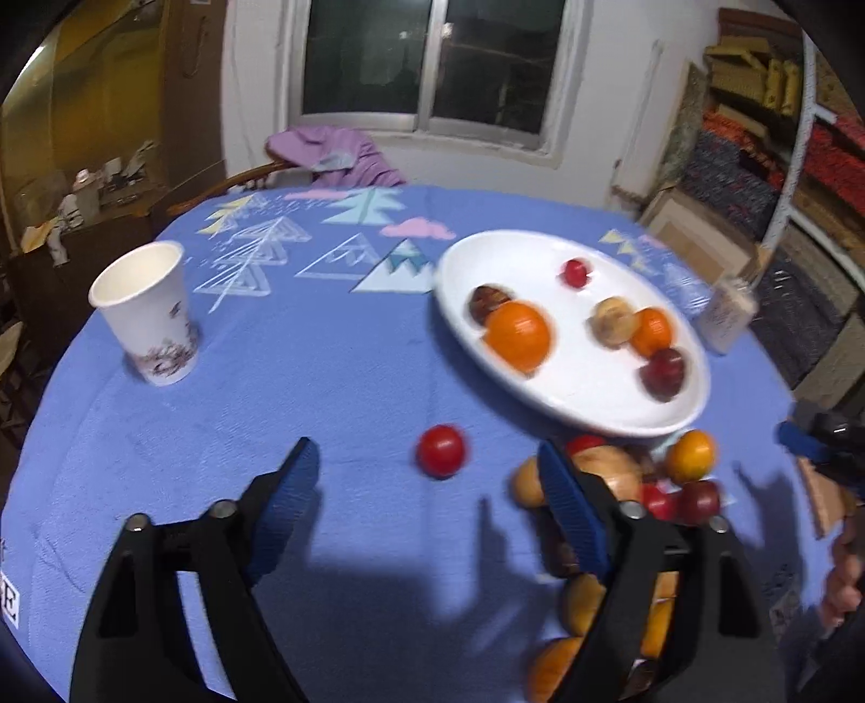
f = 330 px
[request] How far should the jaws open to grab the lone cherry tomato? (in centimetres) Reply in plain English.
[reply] My estimate is 2.7 cm.
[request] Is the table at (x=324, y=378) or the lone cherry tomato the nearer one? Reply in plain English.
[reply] The lone cherry tomato, it seems.
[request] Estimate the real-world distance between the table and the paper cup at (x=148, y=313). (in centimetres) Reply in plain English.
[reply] Estimated: 12.6 cm.
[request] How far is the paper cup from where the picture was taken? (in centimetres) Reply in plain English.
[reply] 14.6 cm.
